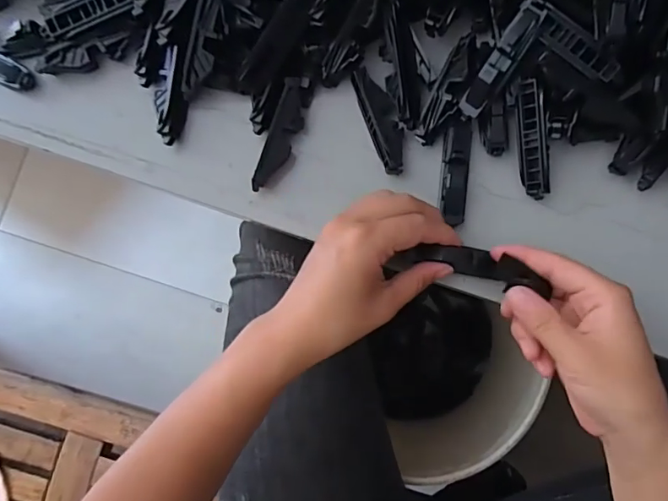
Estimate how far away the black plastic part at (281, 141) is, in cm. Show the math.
Opposite edges: (297, 77), (257, 191)
Real size ≈ 8.4 cm
Size in the image = √((297 - 257)² + (191 - 77)²) = 121 px
Focal length ≈ 480 px
Depth = focal length × real size / size in the image = 480 × 8.4 / 121 = 33.3 cm
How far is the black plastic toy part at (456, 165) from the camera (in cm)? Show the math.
Opposite edges: (460, 118), (449, 225)
Real size ≈ 7.5 cm
Size in the image = √((460 - 449)² + (225 - 118)²) = 108 px
Depth = focal length × real size / size in the image = 480 × 7.5 / 108 = 33.3 cm
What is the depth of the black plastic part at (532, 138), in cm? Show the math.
Opposite edges: (528, 77), (537, 200)
Real size ≈ 8.3 cm
Size in the image = √((537 - 528)² + (200 - 77)²) = 123 px
Depth = focal length × real size / size in the image = 480 × 8.3 / 123 = 32.4 cm
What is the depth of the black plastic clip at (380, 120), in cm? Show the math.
Opposite edges: (360, 66), (400, 174)
Real size ≈ 8.0 cm
Size in the image = √((400 - 360)² + (174 - 66)²) = 115 px
Depth = focal length × real size / size in the image = 480 × 8.0 / 115 = 33.4 cm
